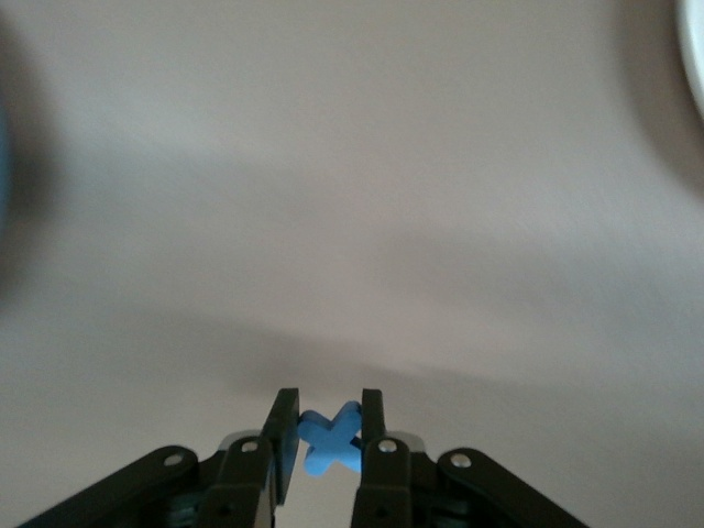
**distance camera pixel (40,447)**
roughly 224 millimetres

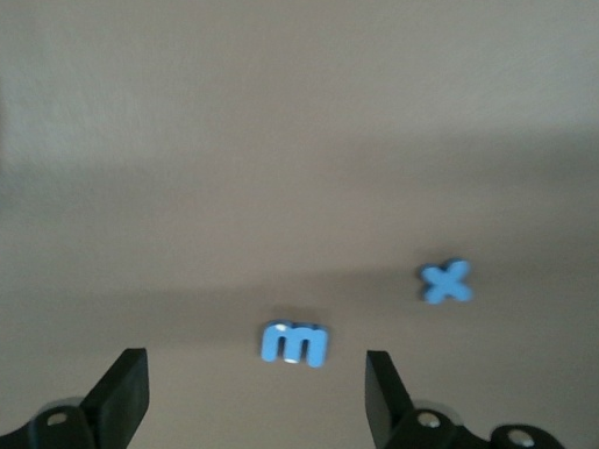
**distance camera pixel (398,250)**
roughly 263 millimetres

